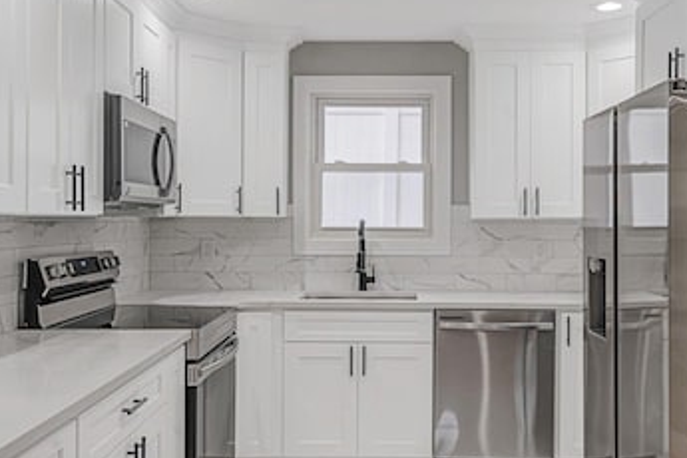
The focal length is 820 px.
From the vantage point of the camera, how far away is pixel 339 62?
487cm

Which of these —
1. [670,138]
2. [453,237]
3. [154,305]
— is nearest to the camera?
[670,138]

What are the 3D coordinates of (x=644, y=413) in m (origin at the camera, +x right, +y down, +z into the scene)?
(1.00, 0.62, 2.68)

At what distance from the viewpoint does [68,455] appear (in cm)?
200

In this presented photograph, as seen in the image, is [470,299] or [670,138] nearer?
[670,138]

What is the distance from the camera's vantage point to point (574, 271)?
4702 millimetres

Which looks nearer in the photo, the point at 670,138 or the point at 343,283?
the point at 670,138

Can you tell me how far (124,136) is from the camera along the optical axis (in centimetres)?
318

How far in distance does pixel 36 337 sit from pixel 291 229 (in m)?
2.07

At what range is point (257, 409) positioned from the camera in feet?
14.0

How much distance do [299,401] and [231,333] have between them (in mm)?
706

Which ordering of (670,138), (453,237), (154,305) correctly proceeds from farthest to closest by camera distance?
(453,237) → (154,305) → (670,138)

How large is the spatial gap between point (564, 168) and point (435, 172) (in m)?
0.79

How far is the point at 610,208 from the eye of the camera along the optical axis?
2918 mm

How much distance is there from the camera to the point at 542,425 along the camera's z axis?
412 cm

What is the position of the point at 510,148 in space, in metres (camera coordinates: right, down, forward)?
(0.92, -0.44, 4.45)

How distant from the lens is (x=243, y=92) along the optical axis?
4588mm

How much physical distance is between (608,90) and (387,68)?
1304 mm

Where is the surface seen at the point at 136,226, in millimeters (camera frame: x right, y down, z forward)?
(-1137, -19, 4661)

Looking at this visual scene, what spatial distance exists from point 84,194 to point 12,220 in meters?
0.34

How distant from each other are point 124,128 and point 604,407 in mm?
2114

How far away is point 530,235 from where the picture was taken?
4730 mm

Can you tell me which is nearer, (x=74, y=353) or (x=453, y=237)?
(x=74, y=353)
